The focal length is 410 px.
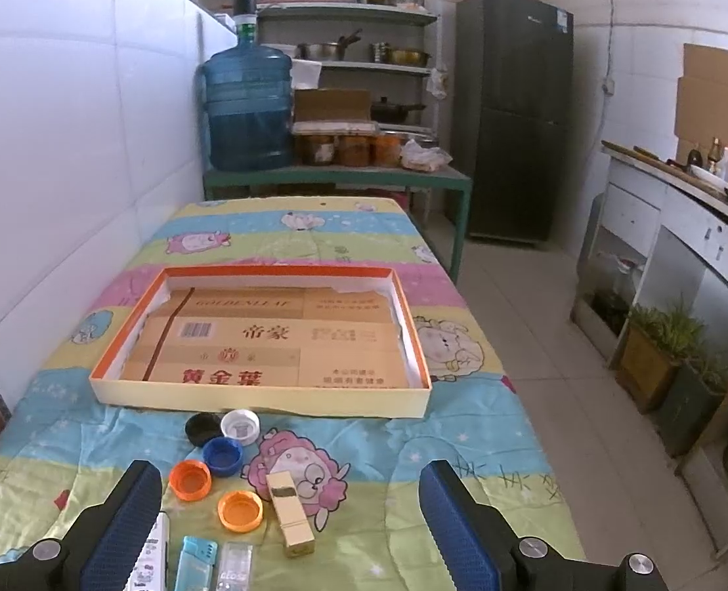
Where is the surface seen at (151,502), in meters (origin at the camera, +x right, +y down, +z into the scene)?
(-0.057, 0.056, 0.089)

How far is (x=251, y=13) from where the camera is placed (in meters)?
0.960

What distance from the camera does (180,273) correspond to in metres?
0.491

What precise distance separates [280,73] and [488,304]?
1.175 m

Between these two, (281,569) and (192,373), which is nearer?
(281,569)

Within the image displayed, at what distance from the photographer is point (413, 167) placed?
4.013ft

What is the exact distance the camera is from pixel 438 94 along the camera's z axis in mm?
2011

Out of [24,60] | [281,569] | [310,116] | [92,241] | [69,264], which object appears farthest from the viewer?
[310,116]

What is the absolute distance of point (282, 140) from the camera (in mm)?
1163

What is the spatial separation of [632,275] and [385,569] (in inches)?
61.04

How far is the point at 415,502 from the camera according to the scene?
0.855 feet

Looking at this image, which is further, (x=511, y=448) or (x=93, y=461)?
(x=511, y=448)

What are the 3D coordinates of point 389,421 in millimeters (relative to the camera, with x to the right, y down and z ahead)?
(23, 105, 331)

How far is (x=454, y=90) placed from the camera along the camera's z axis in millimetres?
2120

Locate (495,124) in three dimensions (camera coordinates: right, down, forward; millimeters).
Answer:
(731, -929, 1969)

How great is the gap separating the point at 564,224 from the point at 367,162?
64.32 inches

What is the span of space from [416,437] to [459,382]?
0.291 ft

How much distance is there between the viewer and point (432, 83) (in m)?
1.993

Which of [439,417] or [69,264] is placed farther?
[69,264]

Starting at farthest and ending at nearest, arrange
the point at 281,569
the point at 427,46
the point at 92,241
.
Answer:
the point at 427,46
the point at 92,241
the point at 281,569

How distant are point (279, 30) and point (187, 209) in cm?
182.4

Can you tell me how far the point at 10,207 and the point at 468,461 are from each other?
0.508 metres

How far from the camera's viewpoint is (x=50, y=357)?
35.3 centimetres
